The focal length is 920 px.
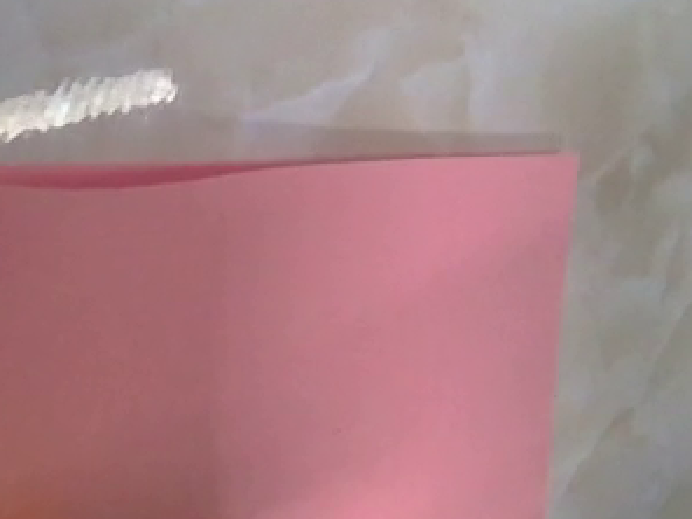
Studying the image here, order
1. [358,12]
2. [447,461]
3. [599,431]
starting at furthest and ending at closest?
[599,431] > [447,461] > [358,12]

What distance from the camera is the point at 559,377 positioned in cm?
14.4

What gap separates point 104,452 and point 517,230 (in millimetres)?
66

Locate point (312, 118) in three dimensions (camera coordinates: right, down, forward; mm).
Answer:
(-4, -16, 105)

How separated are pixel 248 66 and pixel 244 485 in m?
0.05

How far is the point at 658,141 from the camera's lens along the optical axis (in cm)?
15.3

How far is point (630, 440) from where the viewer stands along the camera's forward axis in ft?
0.52

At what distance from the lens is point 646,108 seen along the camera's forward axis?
150mm

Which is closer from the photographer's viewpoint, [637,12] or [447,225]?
[447,225]

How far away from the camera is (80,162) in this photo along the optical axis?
0.09m

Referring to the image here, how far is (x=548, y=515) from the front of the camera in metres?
0.15

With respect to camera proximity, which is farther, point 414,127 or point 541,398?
point 541,398

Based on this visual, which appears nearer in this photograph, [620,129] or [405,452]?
[405,452]

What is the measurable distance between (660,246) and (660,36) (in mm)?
33

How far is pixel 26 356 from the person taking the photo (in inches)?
3.33

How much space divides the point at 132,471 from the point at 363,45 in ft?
0.18

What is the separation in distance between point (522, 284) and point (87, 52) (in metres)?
0.07

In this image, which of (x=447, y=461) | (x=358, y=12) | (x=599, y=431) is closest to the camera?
(x=358, y=12)

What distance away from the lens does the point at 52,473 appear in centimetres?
8.9

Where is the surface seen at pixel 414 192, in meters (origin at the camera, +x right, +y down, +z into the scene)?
(0.008, -0.008, 0.117)

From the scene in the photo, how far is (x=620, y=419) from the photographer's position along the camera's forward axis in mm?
156

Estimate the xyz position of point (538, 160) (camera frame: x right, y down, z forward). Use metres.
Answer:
(0.026, -0.014, 0.133)
